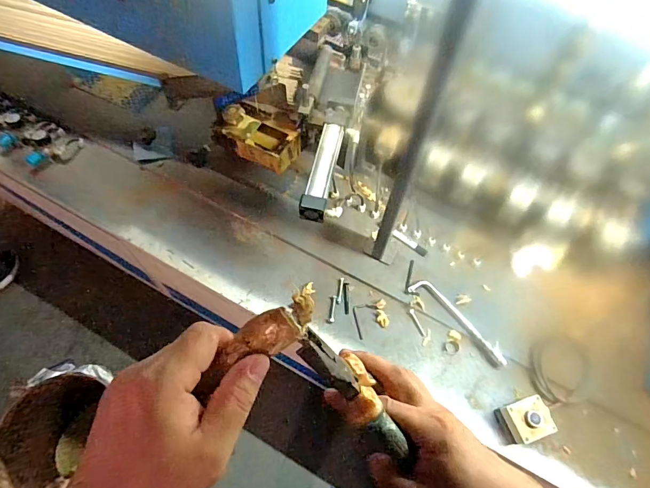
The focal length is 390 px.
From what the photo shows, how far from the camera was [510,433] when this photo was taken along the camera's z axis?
0.794 m

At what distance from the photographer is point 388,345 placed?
89.2cm

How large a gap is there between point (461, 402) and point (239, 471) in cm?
76.1

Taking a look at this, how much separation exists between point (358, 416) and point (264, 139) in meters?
0.790

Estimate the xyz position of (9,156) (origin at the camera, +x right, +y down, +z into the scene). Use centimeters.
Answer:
(-87.5, -24.2, 109.5)

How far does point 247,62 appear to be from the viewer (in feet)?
2.049

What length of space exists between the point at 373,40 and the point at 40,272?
57.59 inches

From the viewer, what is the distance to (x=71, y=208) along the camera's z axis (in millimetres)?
1101

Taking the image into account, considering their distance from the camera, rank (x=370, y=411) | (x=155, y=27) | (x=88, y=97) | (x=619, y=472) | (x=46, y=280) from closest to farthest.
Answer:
(x=370, y=411)
(x=155, y=27)
(x=619, y=472)
(x=88, y=97)
(x=46, y=280)

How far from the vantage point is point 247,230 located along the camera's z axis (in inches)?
40.16

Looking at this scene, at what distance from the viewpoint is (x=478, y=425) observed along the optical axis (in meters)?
0.820

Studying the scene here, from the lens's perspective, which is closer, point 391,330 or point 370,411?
point 370,411

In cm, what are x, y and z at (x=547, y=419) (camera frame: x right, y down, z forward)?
(43.6, 34.3, 77.2)

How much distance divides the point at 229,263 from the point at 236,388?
2.473 feet

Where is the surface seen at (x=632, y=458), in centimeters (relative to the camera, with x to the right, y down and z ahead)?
(63.0, 44.0, 80.8)

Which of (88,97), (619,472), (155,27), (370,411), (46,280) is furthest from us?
(46,280)

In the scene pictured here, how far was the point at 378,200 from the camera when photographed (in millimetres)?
1021

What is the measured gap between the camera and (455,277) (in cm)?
95.4

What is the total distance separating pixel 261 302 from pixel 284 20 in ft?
1.912

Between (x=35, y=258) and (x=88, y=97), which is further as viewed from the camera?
(x=35, y=258)

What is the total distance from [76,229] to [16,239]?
2.624 feet

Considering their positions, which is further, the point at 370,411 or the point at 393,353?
the point at 393,353

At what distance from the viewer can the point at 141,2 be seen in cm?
62.5
